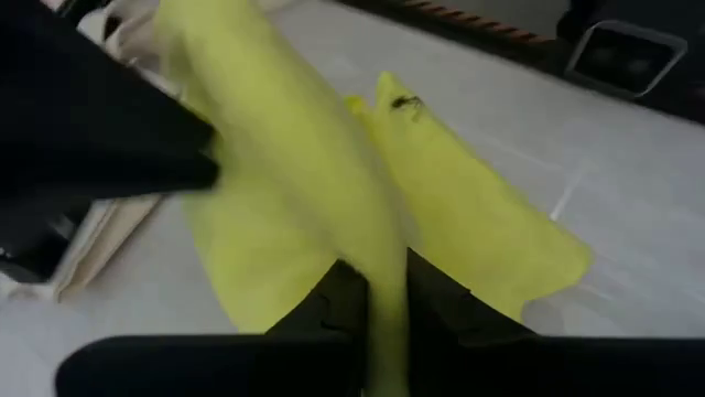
- Checking: how far is the point at (358, 194) from my camera right now? [centimetres]
- 10.0 cm
- Checking: how far is the point at (72, 360) from my camera right now? [centimetres]
- 3.5 cm
- Checking: how far is the point at (538, 29) from my camera right now? [centimetres]
- 23.1 cm
- Checking: how far is the point at (581, 217) from my camera right now? [centimetres]
- 20.2 cm
